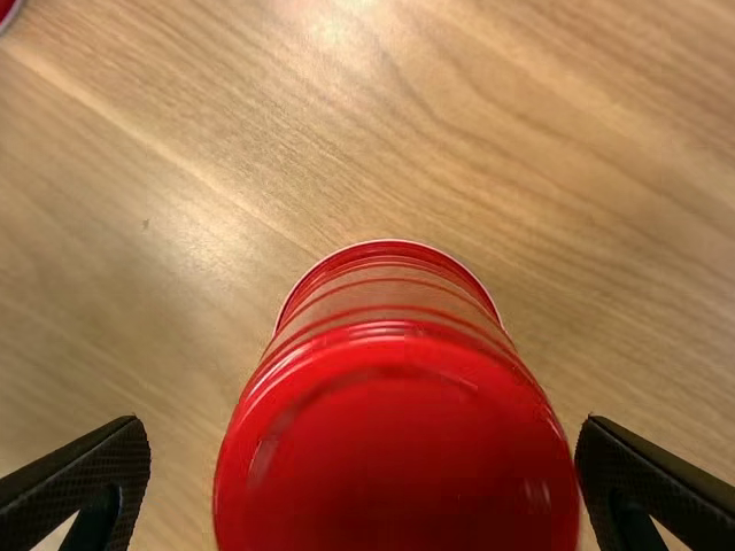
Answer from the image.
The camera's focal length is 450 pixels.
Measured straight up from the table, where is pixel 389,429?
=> 11.2cm
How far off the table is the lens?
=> 18.5cm
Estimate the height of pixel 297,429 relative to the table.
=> 11.2cm
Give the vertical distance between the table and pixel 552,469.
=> 11.1cm
